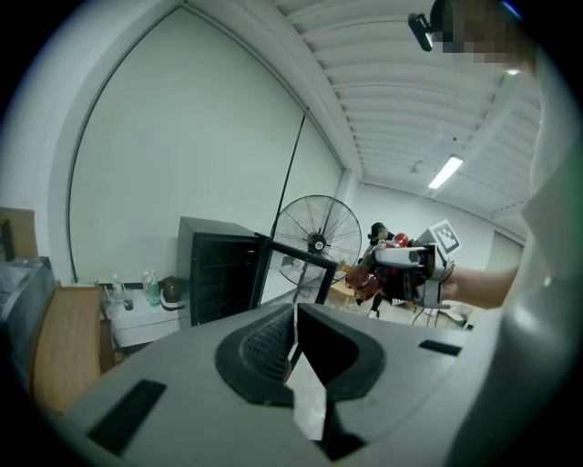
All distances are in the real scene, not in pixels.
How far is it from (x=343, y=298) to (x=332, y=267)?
4.937 ft

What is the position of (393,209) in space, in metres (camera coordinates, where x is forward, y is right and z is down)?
(3.086, 2.593, -0.621)

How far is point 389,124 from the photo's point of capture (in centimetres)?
148.9

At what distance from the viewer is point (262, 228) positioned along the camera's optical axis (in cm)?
150.9

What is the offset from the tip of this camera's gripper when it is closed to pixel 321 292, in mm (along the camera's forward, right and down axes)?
(530, 126, 239)

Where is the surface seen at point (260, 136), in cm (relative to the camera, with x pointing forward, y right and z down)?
(112.5, -31.2, -91.7)

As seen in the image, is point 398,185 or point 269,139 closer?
point 269,139

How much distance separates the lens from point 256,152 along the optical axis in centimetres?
115.4

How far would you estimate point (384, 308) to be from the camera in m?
2.280

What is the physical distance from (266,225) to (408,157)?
2.893 meters

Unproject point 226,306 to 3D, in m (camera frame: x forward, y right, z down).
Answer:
(0.929, -0.524, 0.572)

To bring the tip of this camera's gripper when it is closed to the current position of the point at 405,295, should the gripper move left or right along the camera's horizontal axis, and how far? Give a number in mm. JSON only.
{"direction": "right", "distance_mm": 211}

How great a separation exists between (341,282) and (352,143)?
101.08 inches

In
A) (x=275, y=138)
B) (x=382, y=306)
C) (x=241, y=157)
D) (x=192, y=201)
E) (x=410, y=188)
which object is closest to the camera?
(x=192, y=201)

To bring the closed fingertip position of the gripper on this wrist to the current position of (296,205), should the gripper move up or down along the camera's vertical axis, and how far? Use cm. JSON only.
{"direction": "up", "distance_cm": 27.0}

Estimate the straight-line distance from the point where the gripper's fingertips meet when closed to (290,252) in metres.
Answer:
0.569

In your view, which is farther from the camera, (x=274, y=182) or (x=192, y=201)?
(x=274, y=182)

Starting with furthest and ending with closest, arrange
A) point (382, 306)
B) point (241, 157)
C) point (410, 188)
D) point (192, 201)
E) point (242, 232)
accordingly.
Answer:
1. point (410, 188)
2. point (382, 306)
3. point (241, 157)
4. point (192, 201)
5. point (242, 232)

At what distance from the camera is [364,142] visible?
2182mm

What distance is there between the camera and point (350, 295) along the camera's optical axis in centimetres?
172.1

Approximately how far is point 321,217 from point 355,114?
6.102 feet

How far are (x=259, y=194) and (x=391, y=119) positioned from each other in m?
2.136

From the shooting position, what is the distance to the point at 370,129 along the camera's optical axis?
1787mm

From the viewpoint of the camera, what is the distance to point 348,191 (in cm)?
300.1

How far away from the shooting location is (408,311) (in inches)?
88.41

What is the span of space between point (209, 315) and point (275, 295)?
22.78 inches

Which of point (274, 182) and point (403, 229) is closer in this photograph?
point (274, 182)
